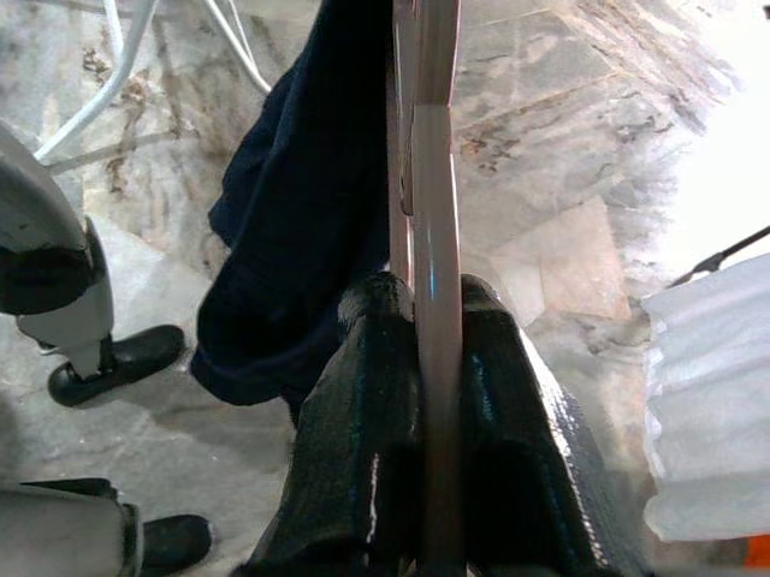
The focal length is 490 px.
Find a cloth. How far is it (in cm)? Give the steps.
Location: (706, 357)
Endpoints: (706, 277), (706, 539)
Span in pixels = 539 - 277 = 262 px
Physical span: about 41.5 cm
Distance from the camera = focal length * physical span / span in pixels = 490 * 41.5 / 262 = 77.6 cm
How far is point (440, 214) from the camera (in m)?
0.073
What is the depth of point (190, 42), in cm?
108.3
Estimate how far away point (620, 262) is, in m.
1.082
